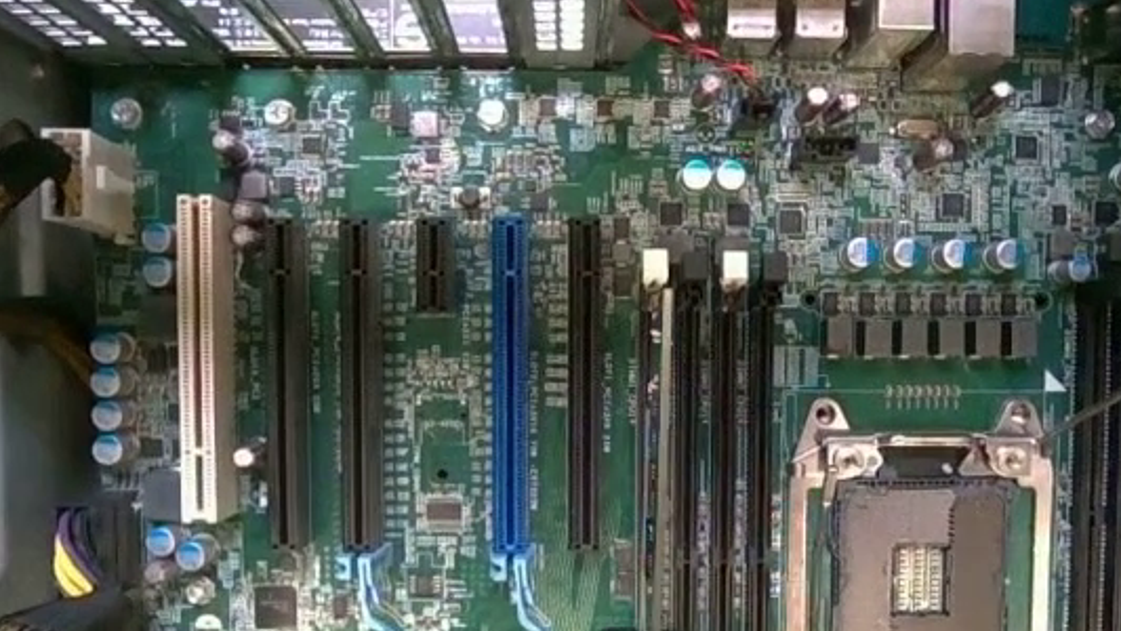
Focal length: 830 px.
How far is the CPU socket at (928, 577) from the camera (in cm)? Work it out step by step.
True size ≈ 7.7 cm
Endpoints: (785, 576), (1050, 579)
Apparent size = √((1050 − 785)² + (579 − 576)²) = 265 px
Distance = focal length × true size ÷ apparent size = 830 × 7.7 ÷ 265 = 24.1 cm
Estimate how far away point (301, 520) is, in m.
0.226
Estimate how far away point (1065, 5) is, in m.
0.221
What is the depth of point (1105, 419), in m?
0.233
